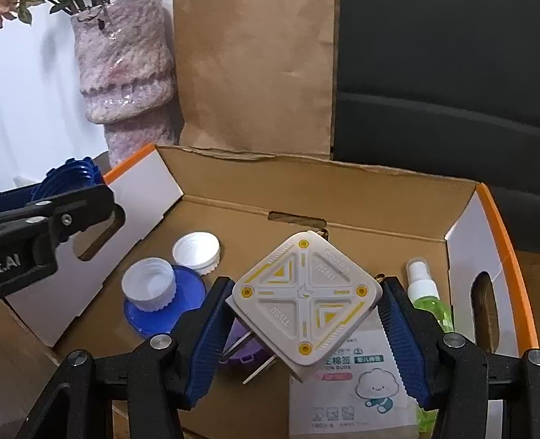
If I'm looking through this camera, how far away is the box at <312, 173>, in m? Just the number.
0.258

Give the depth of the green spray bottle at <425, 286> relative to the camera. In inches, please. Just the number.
7.2

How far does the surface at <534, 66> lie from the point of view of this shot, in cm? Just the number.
14.1

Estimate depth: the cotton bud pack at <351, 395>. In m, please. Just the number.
0.120

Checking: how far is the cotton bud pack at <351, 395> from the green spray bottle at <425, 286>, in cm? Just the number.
10.0

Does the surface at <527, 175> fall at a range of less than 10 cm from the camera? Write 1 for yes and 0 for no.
0

